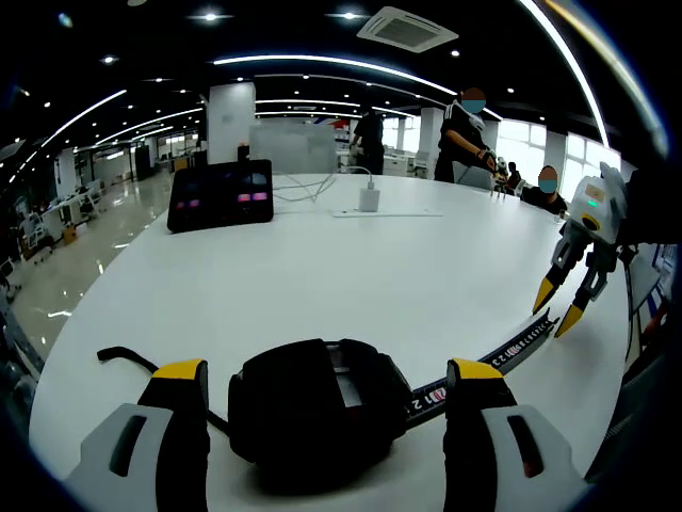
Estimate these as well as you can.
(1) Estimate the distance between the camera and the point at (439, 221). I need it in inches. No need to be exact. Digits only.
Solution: 21
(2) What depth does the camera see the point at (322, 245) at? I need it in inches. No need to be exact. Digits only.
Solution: 14
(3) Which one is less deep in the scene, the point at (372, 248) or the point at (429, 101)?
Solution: point at (372, 248)
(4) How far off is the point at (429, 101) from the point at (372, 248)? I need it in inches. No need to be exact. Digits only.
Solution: 250
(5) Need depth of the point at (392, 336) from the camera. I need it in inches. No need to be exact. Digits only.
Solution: 8
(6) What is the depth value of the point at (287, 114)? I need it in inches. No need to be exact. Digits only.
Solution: 207
